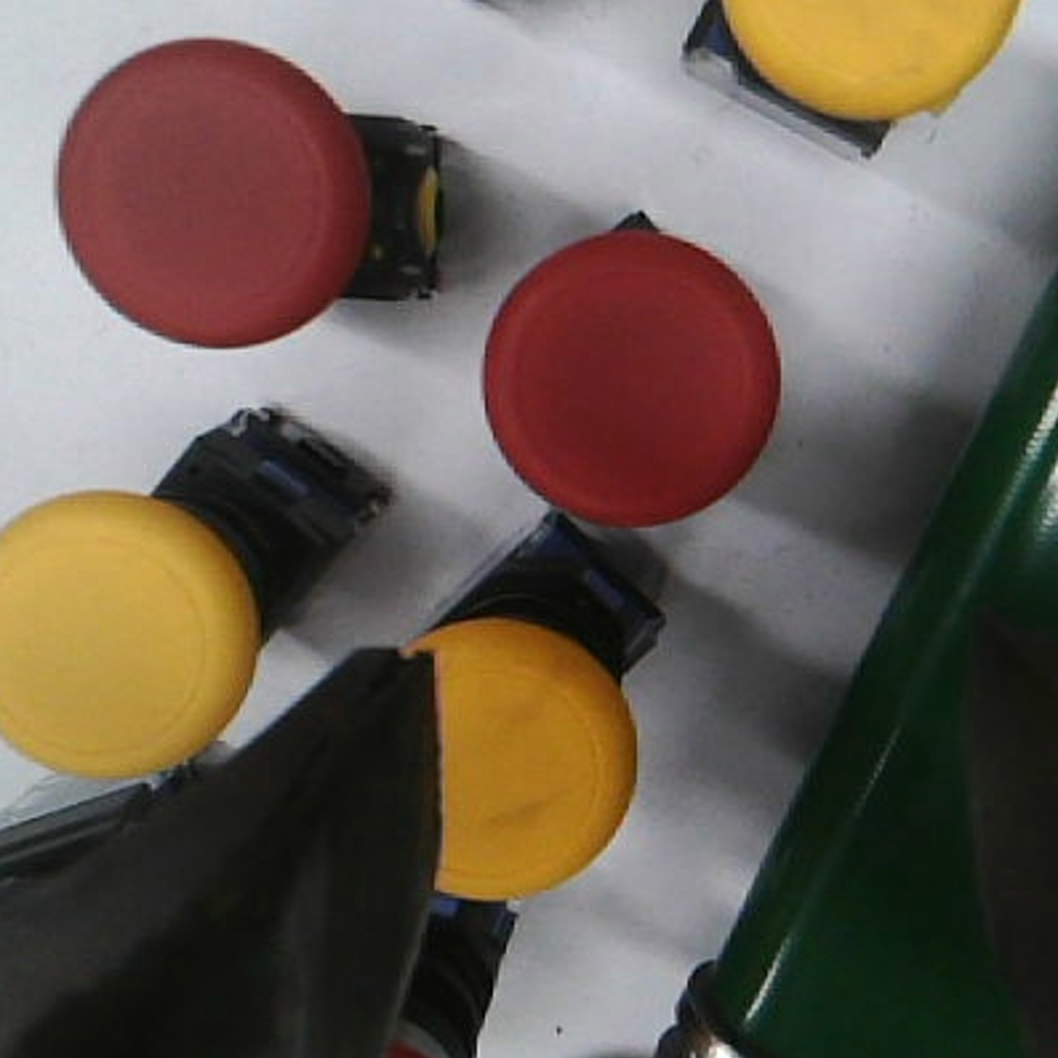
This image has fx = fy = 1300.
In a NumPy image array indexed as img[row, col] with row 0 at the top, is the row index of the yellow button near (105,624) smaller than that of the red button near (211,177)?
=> No
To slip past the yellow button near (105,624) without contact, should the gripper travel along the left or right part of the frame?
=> Right
